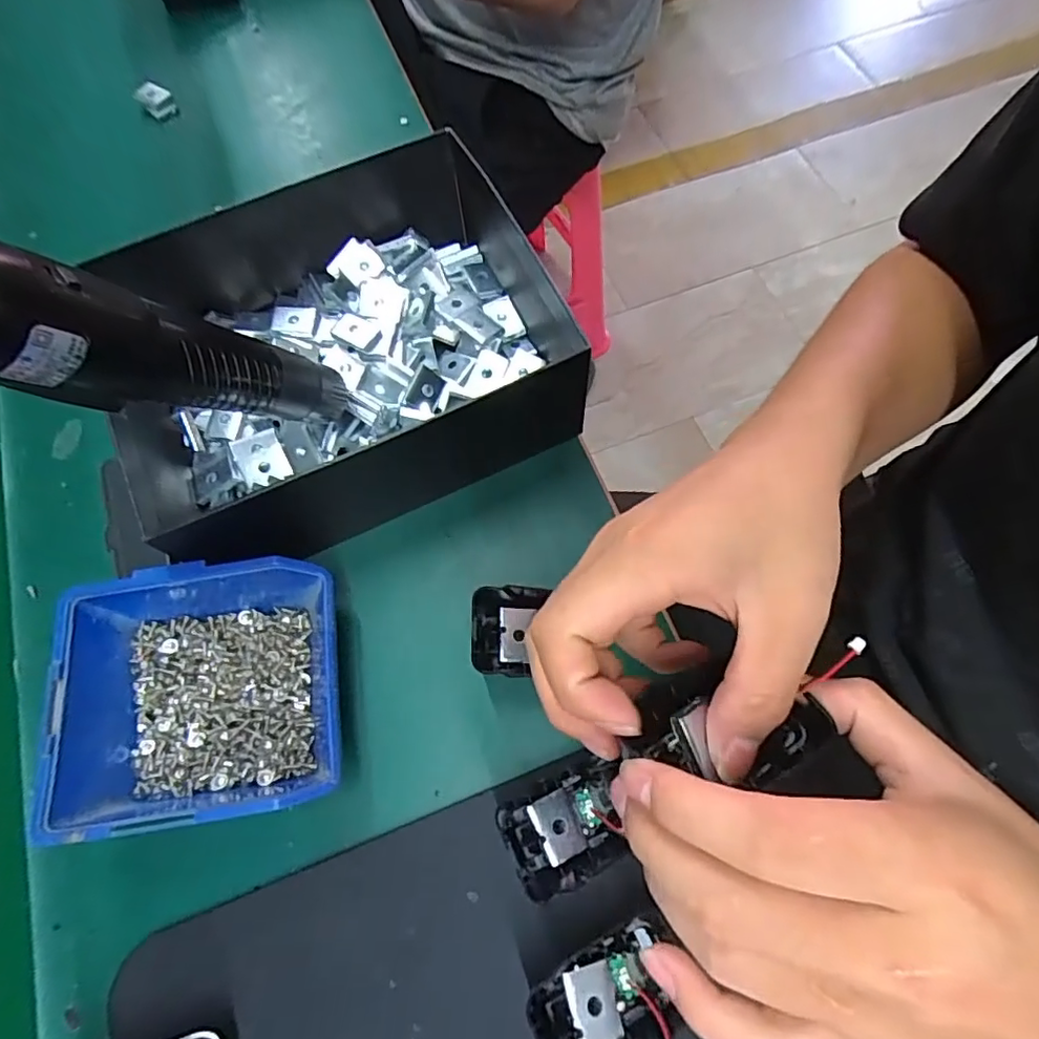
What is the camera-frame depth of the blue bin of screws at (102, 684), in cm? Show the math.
Opposite edges: (47, 702), (338, 702)
Real size parallel to the image plane: about 14.4 cm
Apparent size = 338 - 47 = 291 px
Focal length: about 600 px
Depth = focal length * real size / apparent size = 600 * 14.4 / 291 = 29.7 cm
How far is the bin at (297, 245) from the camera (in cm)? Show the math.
Opposite edges: (116, 438), (548, 277)
Real size parallel to the image plane: about 27.2 cm
Apparent size = sqrt((548 - 116)^2 + (438 - 277)^2) = 461 px
Depth = focal length * real size / apparent size = 600 * 27.2 / 461 = 35.4 cm
